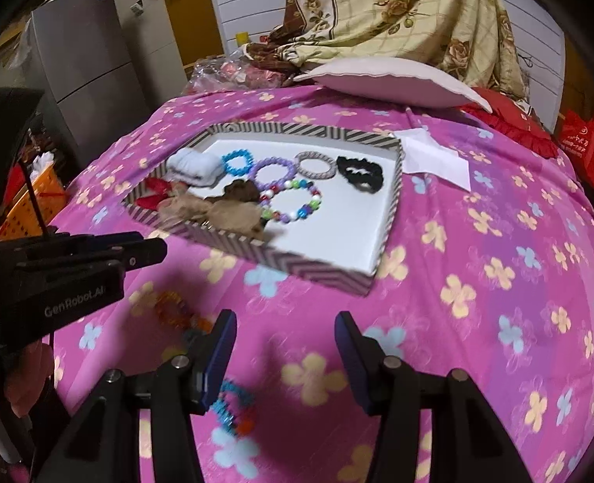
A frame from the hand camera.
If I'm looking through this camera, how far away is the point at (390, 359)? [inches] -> It's roughly 2.9 in from the lens.
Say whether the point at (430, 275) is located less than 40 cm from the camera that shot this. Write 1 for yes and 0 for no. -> 1
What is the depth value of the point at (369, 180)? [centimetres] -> I'd say 26.8 cm.
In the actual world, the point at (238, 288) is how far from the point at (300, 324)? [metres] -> Roughly 0.065 m in a straight line.
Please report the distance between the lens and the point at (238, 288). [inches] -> I'd estimate 8.1 in.
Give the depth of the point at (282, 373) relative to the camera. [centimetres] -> It's 15.4 cm away.
